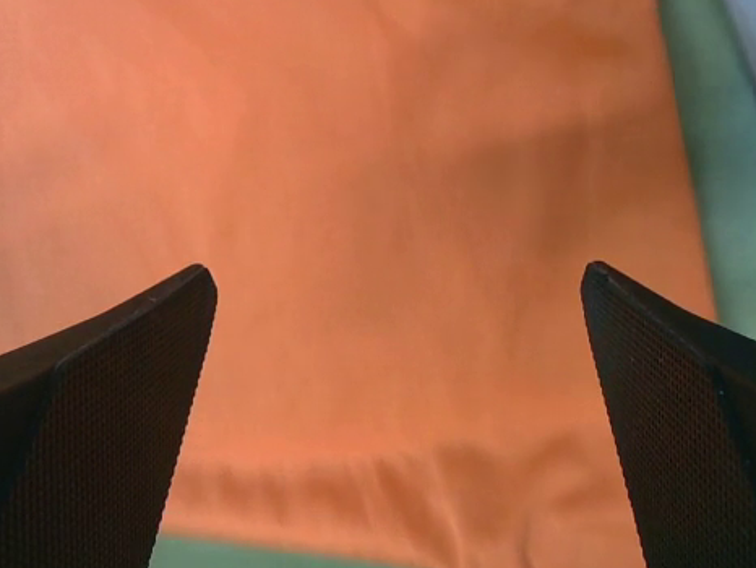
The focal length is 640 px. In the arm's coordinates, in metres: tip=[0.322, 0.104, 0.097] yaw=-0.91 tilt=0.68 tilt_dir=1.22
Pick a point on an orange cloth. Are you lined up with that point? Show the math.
Orange cloth: pixel (330, 52)
Going straight down, the gripper lands at: (496, 182)
Offset right in the picture ≈ -0.062 m
Offset up in the picture ≈ 0.043 m
Picture right, in the arm's axes = (cos(yaw), sin(yaw)) = (cos(-0.91), sin(-0.91)) = (0.614, -0.790)
Picture up, in the arm's axes = (-sin(yaw), cos(yaw)) = (0.790, 0.614)
Move = offset right × picture right + offset up × picture up = -0.062 × (0.614, -0.790) + 0.043 × (0.790, 0.614) = (-0.004, 0.075) m
New position = tip + move = (0.322, 0.104) + (-0.004, 0.075) = (0.318, 0.179) m
Length of the move = √((-0.004)² + 0.075²) = 0.075 m
Lined up (within 0.02 m)? 0.075 ≥ 0.02, so no
